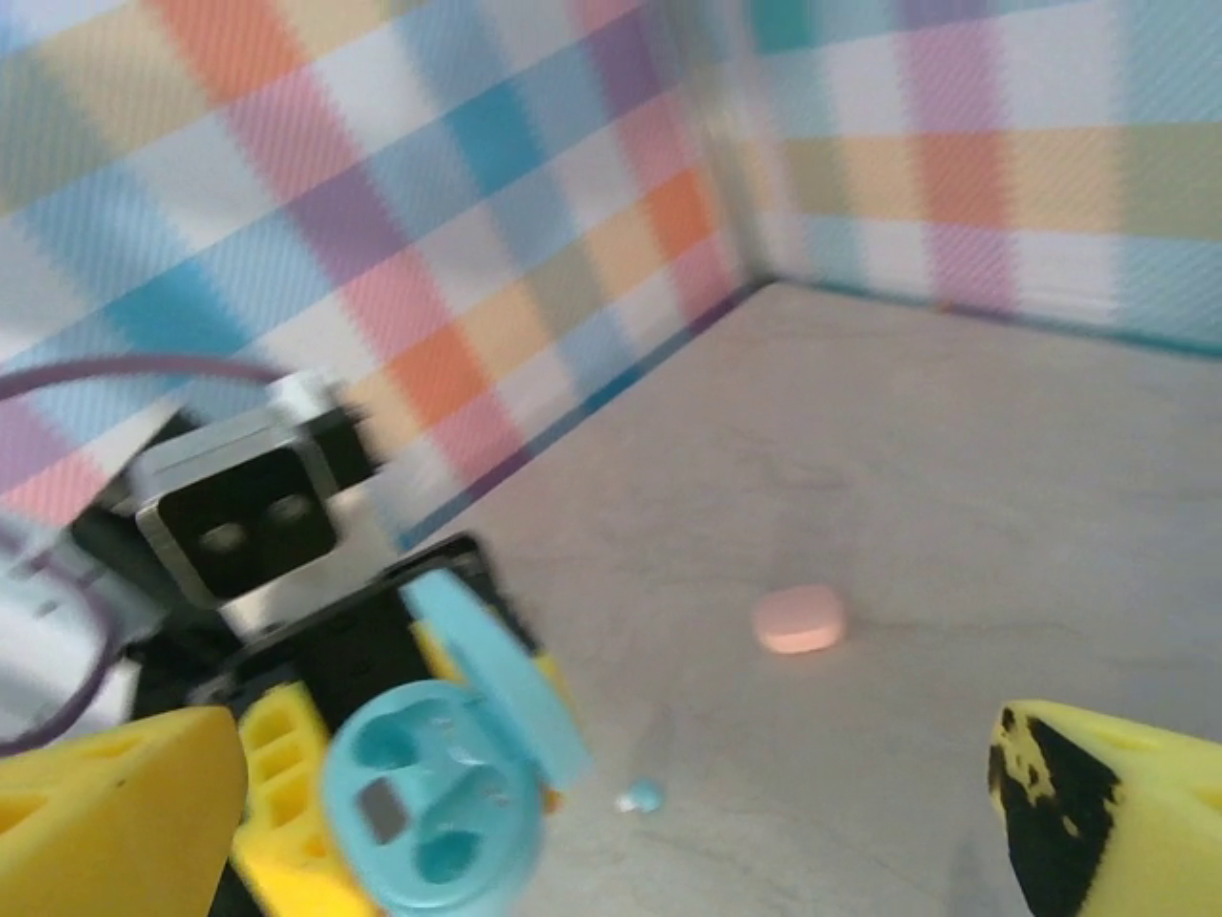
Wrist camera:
[request] Estimate the offset from the camera to the light blue earbud in centimeters, expressed along x right, y up, z backward.
[reply] (2.3, -20.3, -45.4)
